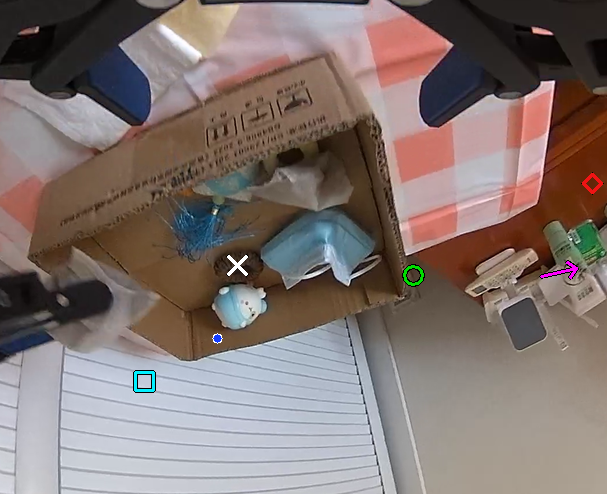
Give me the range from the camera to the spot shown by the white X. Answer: roughly 403 mm
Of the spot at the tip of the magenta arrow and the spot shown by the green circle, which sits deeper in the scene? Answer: the spot shown by the green circle
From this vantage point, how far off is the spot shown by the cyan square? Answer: roughly 561 mm
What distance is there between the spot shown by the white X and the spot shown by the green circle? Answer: roughly 768 mm
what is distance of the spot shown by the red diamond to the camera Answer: roughly 551 mm
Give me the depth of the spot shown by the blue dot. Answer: roughly 466 mm
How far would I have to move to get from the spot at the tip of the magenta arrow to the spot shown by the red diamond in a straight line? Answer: roughly 131 mm
